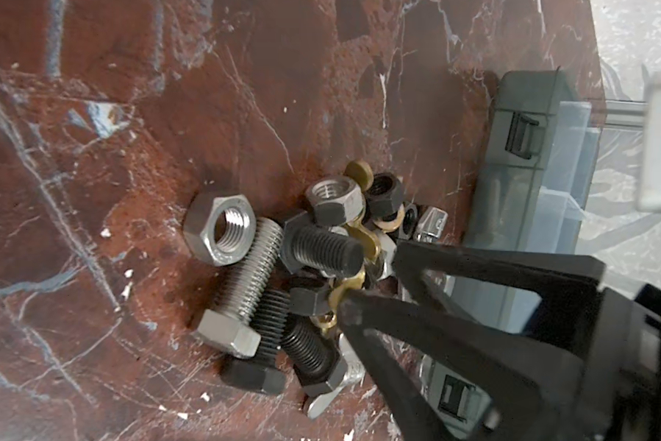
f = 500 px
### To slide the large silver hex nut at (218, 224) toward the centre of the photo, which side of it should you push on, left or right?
left

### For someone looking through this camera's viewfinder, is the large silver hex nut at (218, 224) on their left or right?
left

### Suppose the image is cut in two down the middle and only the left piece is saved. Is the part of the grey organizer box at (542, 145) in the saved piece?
no

